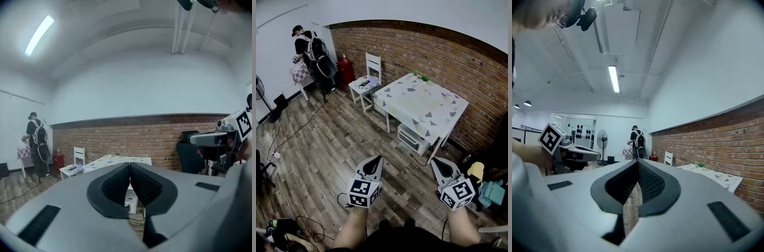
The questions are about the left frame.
Q: Which of the two, the table @ (113, 160) or point (119, 76), is further from the camera?
A: point (119, 76)
Q: what is distance between point (119, 76) and the table @ (113, 160)
I need it in metres. No need to be exact.
A: approx. 1.5m
Q: In this picture, how far from the camera is point (88, 115)? I need it in metres. No need to be exact.
A: approx. 1.4m
Q: Find the real distance, not the image one, between point (88, 115) and point (164, 100). I need it in metres. No need to be exact.
A: approx. 1.4m
Q: Measure the straight-line distance from point (66, 116) to point (78, 96). I need it in metres. No need to be exact.
A: approx. 0.6m
Q: Determine the distance from point (115, 131) to point (156, 111). I need it in metres. No need to be exact.
A: approx. 0.8m
Q: Could you estimate how far point (156, 111) is from the camera? I need it in metres. No need to be exact.
A: approx. 1.0m
